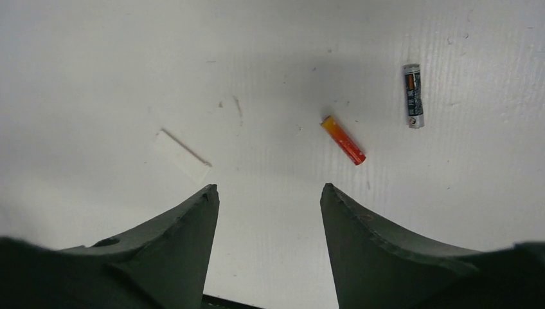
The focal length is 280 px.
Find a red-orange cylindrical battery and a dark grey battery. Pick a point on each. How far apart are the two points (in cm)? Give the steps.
Red-orange cylindrical battery: at (330, 125), depth: about 21.4 cm
Dark grey battery: at (411, 69), depth: about 18.2 cm
Gap across the image: about 5.8 cm
Depth gap = 21.4 - 18.2 = 3.2 cm
Total distance = sqrt(gap across the image^2 + depth gap^2) = sqrt(5.8^2 + 3.2^2) = 6.6 cm
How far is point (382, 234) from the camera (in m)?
0.081
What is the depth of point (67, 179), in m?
0.351
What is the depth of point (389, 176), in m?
0.221
